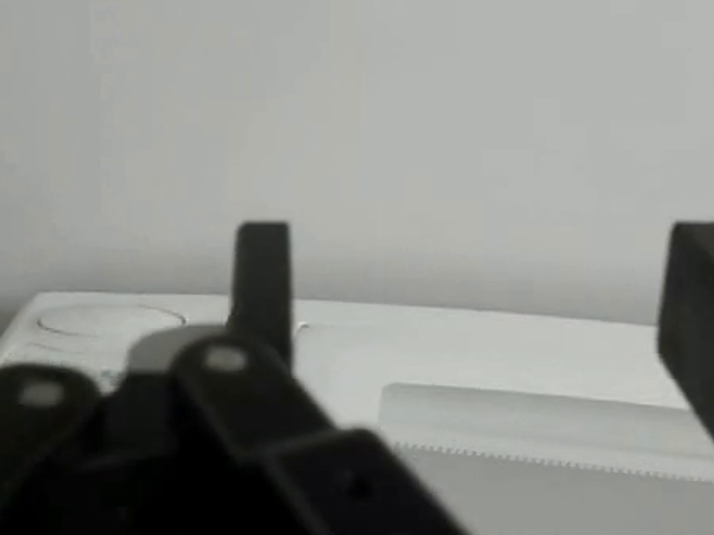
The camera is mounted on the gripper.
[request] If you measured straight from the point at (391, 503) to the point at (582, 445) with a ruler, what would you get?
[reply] Approx. 39.1 centimeters.
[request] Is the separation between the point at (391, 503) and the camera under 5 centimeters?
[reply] No.
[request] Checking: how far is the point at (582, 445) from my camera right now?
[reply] Approx. 47.5 centimeters.
